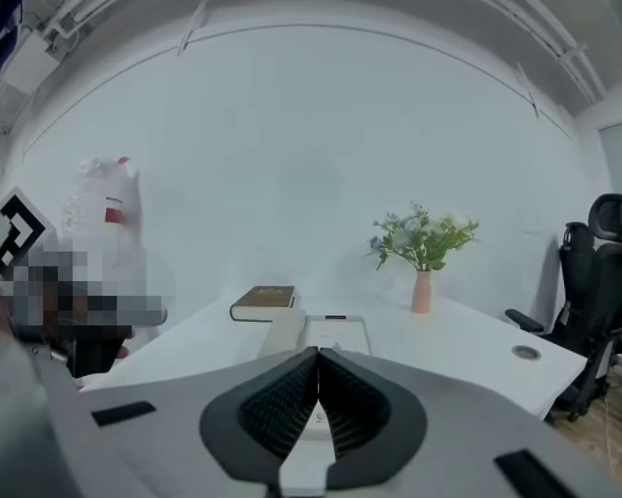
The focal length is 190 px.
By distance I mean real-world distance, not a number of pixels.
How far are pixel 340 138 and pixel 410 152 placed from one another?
0.296m

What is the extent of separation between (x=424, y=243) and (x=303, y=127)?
1.993 feet

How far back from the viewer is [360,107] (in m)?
0.664

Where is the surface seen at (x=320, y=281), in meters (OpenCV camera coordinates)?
(0.037, 0.122, 0.688)

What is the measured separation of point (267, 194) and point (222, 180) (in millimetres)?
195

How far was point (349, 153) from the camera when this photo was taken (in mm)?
672

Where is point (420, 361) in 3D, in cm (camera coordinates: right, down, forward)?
(20.0, 20.4, 27.4)

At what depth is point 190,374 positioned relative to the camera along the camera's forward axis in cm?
23.7

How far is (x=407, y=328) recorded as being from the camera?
411 mm

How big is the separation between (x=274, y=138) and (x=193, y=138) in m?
0.355

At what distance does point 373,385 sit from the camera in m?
0.061

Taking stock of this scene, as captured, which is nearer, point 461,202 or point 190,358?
point 190,358

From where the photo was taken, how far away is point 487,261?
0.684 metres

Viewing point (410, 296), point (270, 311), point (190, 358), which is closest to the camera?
point (190, 358)

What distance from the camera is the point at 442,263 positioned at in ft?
1.568

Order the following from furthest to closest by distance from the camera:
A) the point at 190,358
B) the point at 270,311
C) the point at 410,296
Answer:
the point at 410,296 > the point at 270,311 > the point at 190,358

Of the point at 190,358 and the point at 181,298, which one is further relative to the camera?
the point at 181,298

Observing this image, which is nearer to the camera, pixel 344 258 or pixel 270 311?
pixel 270 311

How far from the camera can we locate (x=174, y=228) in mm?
676

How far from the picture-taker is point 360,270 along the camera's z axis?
27.01 inches

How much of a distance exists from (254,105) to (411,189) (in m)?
0.731

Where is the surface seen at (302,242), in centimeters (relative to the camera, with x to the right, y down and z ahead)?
(-3.2, -2.5, 68.3)

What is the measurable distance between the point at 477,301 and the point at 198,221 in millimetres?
1288
